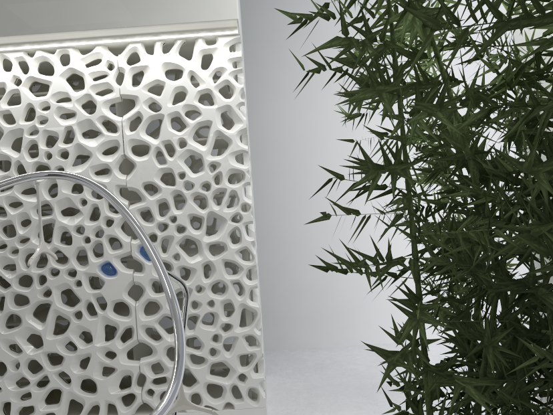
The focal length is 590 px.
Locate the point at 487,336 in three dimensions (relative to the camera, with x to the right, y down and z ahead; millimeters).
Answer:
(643, 392, 1827)

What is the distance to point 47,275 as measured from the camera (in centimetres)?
474

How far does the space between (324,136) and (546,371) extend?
17.0 feet

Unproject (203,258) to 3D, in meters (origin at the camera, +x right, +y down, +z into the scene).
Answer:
(-0.59, 0.41, 4.77)

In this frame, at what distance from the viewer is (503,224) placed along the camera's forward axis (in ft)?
6.19

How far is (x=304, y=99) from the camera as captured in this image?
7.06 meters

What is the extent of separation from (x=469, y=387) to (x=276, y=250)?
5.33m

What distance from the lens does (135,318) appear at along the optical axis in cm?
476

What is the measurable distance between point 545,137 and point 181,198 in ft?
11.0

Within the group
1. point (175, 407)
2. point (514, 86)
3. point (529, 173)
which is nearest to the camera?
point (529, 173)

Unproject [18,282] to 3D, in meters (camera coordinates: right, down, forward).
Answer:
(-2.11, 0.62, 4.78)

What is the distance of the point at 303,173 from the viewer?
7.06 metres

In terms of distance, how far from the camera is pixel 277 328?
705 cm

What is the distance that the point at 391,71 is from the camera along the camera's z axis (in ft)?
23.2

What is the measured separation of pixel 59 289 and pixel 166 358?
1.04 metres

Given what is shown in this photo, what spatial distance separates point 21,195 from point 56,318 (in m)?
1.05

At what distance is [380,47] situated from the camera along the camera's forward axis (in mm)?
1759

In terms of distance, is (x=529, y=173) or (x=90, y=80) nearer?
(x=529, y=173)

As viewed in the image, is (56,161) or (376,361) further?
(376,361)

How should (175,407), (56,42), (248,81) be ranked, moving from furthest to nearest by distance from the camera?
1. (248,81)
2. (56,42)
3. (175,407)

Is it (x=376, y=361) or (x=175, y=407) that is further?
(x=376, y=361)

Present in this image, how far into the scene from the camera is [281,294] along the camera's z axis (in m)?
7.06

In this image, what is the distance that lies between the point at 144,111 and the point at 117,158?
1.43 ft
